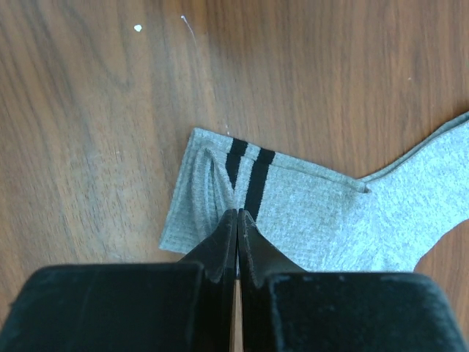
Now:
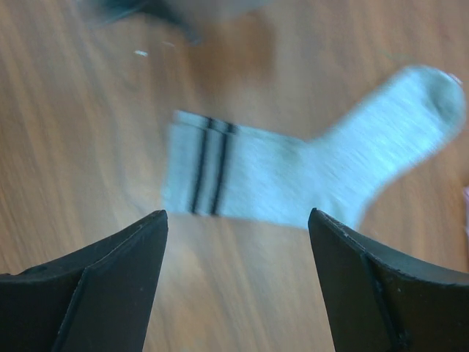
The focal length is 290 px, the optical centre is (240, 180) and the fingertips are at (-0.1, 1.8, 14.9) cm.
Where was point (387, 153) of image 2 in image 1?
[453, 199]
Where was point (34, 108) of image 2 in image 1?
out of view
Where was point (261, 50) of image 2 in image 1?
[316, 44]
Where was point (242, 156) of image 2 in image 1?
[277, 194]
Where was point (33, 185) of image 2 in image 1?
out of view
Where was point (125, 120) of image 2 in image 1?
[106, 133]
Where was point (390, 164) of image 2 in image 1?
[454, 212]
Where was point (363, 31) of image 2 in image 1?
[449, 33]
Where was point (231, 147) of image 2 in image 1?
[264, 180]
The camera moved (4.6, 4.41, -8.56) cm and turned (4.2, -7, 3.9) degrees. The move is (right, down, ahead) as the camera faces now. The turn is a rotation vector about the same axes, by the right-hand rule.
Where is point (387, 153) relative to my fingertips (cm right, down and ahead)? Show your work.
In image 1: (453, 199)
Lens distortion: small
Corrected for the turn = (453, 199) rotated by (-4.2, 7, -3.9) degrees = (517, 206)
Parallax in x = 517 − 387 = 130 px
Pixels from centre = 517 − 240 = 277 px
Depth = (focal length × move right − pixels from centre × move ahead) / parallax = (290 × 4.6 − 277 × (-8.56)) / 130 = (1334 − (-2371.12)) / 130 = 3705.12 / 130 = 28.5 cm
Right of the camera ≈ 14.6 cm
Down from the camera ≈ -2.7 cm
From the fingertips = (right, down, depth) − fingertips = (14.6, -2.7, 28.5) − (-0.1, 1.8, 14.9) = (14.7, -4.5, 13.6) cm
Would closing now pinch that exact spot? no
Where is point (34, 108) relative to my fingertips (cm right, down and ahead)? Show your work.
In image 1: out of view, so can't triangulate
Depth ≈ 25.2 cm
Right of the camera ≈ -18.2 cm
Down from the camera ≈ -6.4 cm
From the fingertips = (right, down, depth) − fingertips = (-18.2, -6.4, 25.2) − (-0.1, 1.8, 14.9) = (-18.1, -8.2, 10.3) cm
Would closing now pinch that exact spot? no
